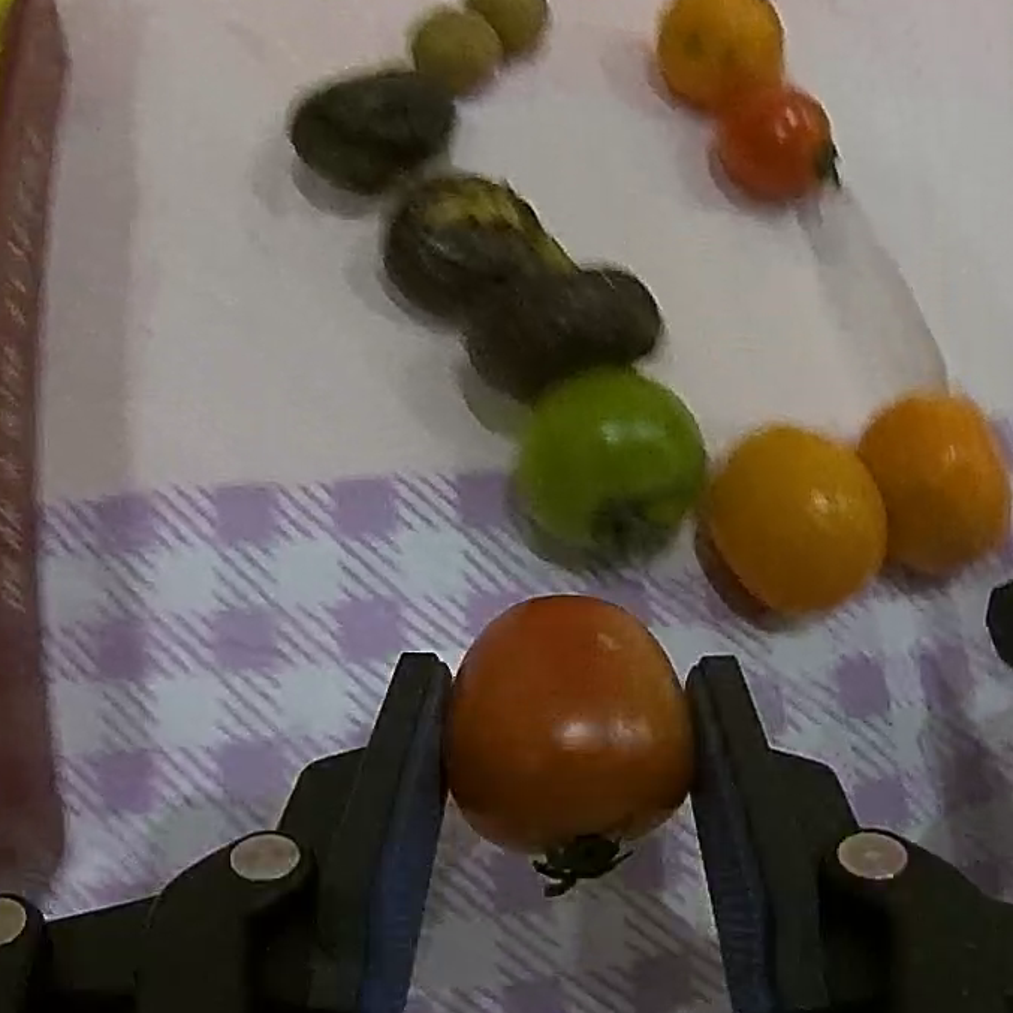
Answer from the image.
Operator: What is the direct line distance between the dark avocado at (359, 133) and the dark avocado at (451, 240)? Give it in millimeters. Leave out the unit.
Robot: 34
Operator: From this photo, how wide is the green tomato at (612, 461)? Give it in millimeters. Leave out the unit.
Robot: 35
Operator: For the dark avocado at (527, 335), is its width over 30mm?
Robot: no
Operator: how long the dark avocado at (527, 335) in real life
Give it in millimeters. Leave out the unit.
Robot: 38
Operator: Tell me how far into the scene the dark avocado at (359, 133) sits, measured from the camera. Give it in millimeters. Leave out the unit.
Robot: 197
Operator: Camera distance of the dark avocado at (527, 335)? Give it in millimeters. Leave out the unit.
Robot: 178
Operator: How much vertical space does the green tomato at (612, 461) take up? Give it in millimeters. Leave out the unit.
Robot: 31
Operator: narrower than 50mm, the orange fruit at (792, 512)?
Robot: yes
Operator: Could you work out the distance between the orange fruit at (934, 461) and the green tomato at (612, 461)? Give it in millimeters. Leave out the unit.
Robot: 70
